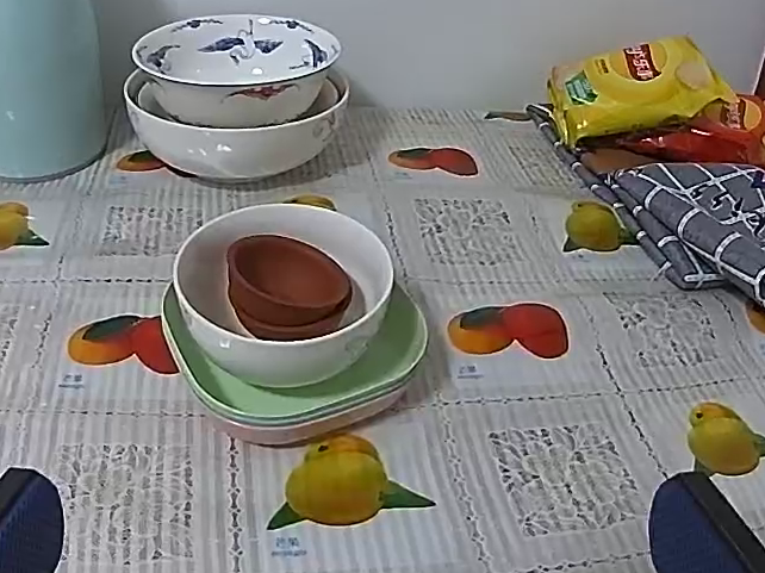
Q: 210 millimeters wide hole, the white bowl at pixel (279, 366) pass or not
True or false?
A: true
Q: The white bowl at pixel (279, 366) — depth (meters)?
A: 0.371 meters
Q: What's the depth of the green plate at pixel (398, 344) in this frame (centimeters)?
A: 41.7 centimeters
